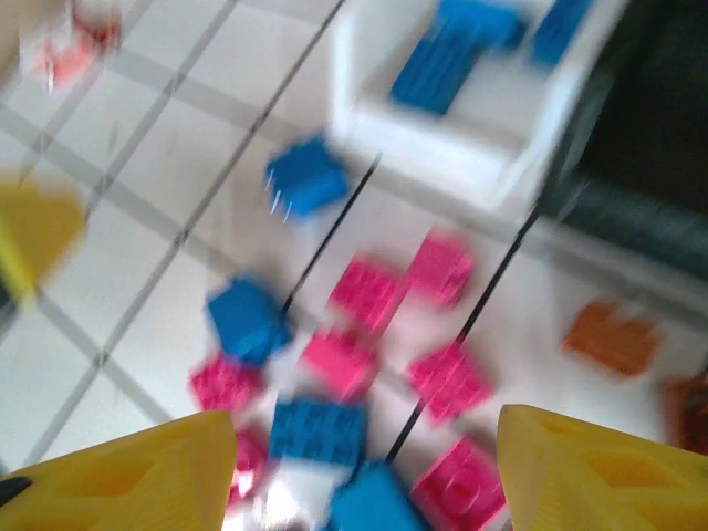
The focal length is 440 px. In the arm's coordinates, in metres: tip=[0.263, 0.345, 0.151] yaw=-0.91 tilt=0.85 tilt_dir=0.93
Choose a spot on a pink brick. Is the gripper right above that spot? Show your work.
Pink brick: pixel (458, 495)
Where the gripper would land: (444, 429)
Error right in the image ≈ 0.006 m
Error up in the image ≈ -0.028 m
Image right, in the arm's axes = (cos(yaw), sin(yaw)) = (cos(-0.91), sin(-0.91)) = (0.614, -0.790)
Image up, in the arm's axes = (-sin(yaw), cos(yaw)) = (0.790, 0.614)
Move = error right × image right + error up × image up = 0.006 × (0.614, -0.790) + (-0.028) × (0.790, 0.614) = (-0.018, -0.022) m
Target = tip + move = (0.263, 0.345) + (-0.018, -0.022) = (0.245, 0.323) m
Length of the move = √((-0.018)² + (-0.022)²) = 0.028 m
Lined up (within 0.02 m)? 0.028 ≥ 0.02, so no
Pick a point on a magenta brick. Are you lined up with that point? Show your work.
Magenta brick: pixel (345, 362)
Where the gripper would land: (444, 429)
Error right in the image ≈ -0.042 m
Error up in the image ≈ 0.031 m
Image right, in the arm's axes = (cos(yaw), sin(yaw)) = (cos(-0.91), sin(-0.91)) = (0.614, -0.790)
Image up, in the arm's axes = (-sin(yaw), cos(yaw)) = (0.790, 0.614)
Move = error right × image right + error up × image up = -0.042 × (0.614, -0.790) + 0.031 × (0.790, 0.614) = (-0.001, 0.052) m
Target = tip + move = (0.263, 0.345) + (-0.001, 0.052) = (0.262, 0.397) m
Length of the move = √((-0.001)² + 0.052²) = 0.052 m
Lined up (within 0.02 m)? 0.052 ≥ 0.02, so no
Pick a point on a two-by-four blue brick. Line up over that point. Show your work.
Two-by-four blue brick: pixel (323, 431)
Where the gripper would land: (444, 429)
Error right in the image ≈ -0.059 m
Error up in the image ≈ -0.001 m
Image right, in the arm's axes = (cos(yaw), sin(yaw)) = (cos(-0.91), sin(-0.91)) = (0.614, -0.790)
Image up, in the arm's axes = (-sin(yaw), cos(yaw)) = (0.790, 0.614)
Move = error right × image right + error up × image up = -0.059 × (0.614, -0.790) + (-0.001) × (0.790, 0.614) = (-0.037, 0.046) m
Target = tip + move = (0.263, 0.345) + (-0.037, 0.046) = (0.226, 0.391) m
Length of the move = √((-0.037)² + 0.046²) = 0.059 m
Lined up before the move (within 0.02 m)? 0.059 ≥ 0.02, so no
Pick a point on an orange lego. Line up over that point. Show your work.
Orange lego: pixel (625, 345)
Where the gripper would land: (444, 429)
Error right in the image ≈ 0.081 m
Error up in the image ≈ 0.031 m
Image right, in the arm's axes = (cos(yaw), sin(yaw)) = (cos(-0.91), sin(-0.91)) = (0.614, -0.790)
Image up, in the arm's axes = (-sin(yaw), cos(yaw)) = (0.790, 0.614)
Move = error right × image right + error up × image up = 0.081 × (0.614, -0.790) + 0.031 × (0.790, 0.614) = (0.074, -0.045) m
Target = tip + move = (0.263, 0.345) + (0.074, -0.045) = (0.337, 0.300) m
Length of the move = √(0.074² + (-0.045)²) = 0.087 m
Lined up before the move (within 0.02 m)? 0.087 ≥ 0.02, so no
